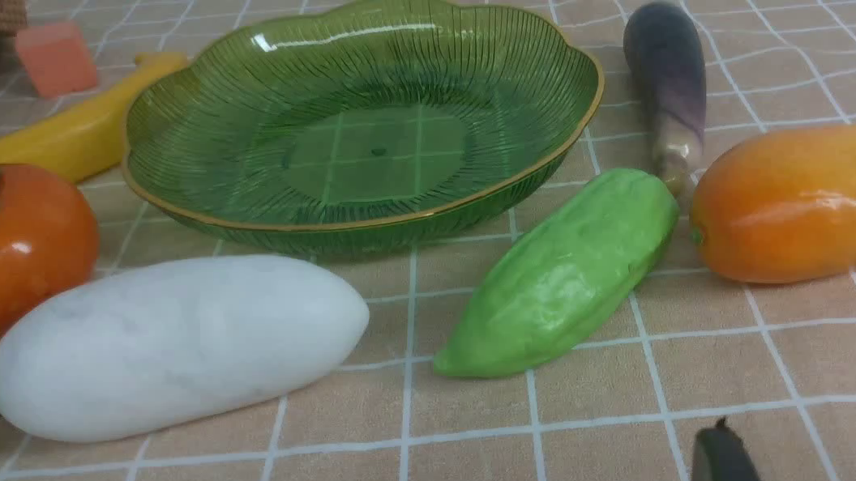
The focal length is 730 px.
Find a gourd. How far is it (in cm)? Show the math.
Pixel: (179, 341)
Endpoints: (155, 265), (195, 419)
Apparent size = √((195 − 155)² + (419 − 265)²) = 159 px
Real size ≈ 5.7 cm
Depth = focal length × real size / apparent size = 730 × 5.7 / 159 = 26.2 cm
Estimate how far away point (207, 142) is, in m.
0.419
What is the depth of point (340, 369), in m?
0.297
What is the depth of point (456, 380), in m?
0.289
